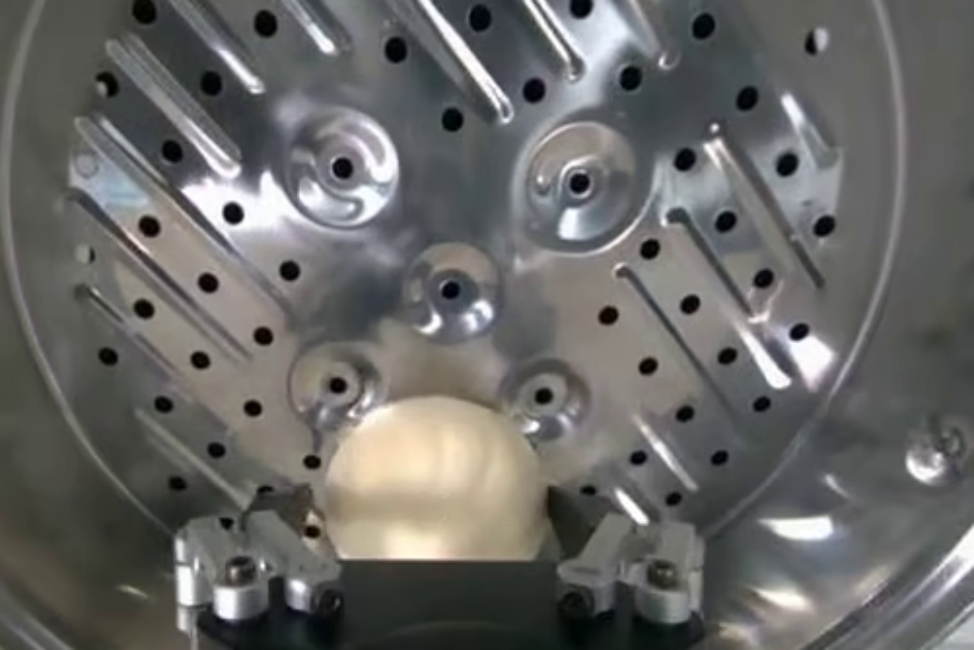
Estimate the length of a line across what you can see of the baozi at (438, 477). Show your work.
Physical span ≈ 8.0 cm
Endpoints: (327, 477), (543, 477)
Apparent span = 543 - 327 = 216 px
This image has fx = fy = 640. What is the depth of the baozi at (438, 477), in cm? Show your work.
Depth = focal length × physical span / apparent span = 640 × 8.0 / 216 = 23.7 cm
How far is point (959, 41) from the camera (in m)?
0.165
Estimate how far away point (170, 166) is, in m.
0.192
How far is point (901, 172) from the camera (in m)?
0.189
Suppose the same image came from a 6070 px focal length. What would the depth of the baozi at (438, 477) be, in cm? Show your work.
Depth = focal length × physical span / apparent span = 6070 × 8.0 / 216 = 224.8 cm
